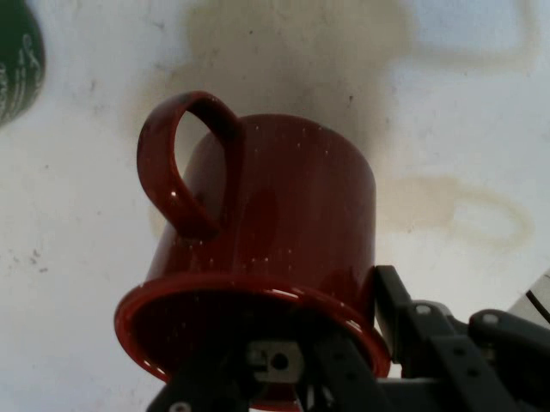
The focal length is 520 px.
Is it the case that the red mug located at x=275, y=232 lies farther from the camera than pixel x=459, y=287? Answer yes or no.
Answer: No
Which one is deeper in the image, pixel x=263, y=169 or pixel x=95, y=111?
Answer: Pixel x=95, y=111
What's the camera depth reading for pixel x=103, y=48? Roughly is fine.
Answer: Approx. 254 millimeters
